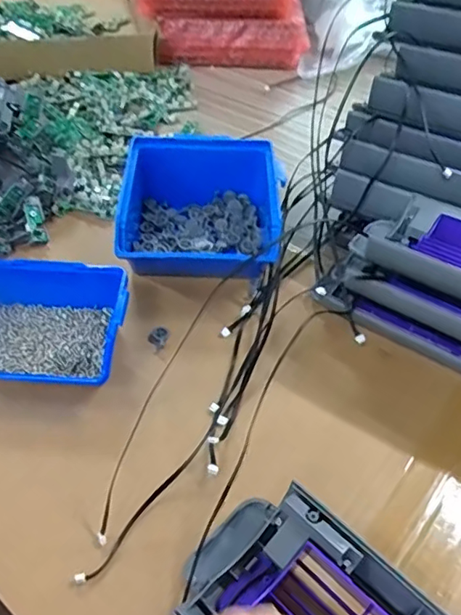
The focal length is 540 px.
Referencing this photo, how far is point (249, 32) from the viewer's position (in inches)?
29.09

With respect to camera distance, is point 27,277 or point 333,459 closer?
point 333,459

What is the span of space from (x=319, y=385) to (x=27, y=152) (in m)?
0.320

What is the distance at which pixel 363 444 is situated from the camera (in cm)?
33.1

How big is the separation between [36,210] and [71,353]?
160mm

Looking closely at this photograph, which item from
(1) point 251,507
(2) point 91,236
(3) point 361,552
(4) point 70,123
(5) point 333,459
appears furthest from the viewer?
(4) point 70,123

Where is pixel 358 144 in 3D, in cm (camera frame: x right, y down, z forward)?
(9.4, -12.1, 42.0)

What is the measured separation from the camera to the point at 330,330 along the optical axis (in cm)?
39.9

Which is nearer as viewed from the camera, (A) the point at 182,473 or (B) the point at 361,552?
(B) the point at 361,552

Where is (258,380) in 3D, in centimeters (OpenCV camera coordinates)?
(1.7, 4.7, 35.1)

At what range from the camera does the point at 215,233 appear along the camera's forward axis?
1.514 feet

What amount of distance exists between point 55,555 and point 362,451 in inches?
7.28

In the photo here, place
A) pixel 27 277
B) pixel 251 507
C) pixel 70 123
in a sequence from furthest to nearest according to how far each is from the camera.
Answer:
1. pixel 70 123
2. pixel 27 277
3. pixel 251 507

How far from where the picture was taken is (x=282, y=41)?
2.441 ft

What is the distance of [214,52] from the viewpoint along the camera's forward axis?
2.456ft

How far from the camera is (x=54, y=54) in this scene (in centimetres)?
69.3

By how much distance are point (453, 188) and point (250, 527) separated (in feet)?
0.883

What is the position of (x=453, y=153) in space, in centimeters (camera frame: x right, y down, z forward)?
(15.0, -10.3, 38.7)

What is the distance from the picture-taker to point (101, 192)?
0.498m

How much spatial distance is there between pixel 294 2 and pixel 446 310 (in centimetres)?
54.1

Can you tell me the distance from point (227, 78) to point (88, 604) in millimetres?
637

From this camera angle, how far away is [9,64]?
2.199 feet

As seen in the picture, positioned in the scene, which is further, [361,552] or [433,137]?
[433,137]
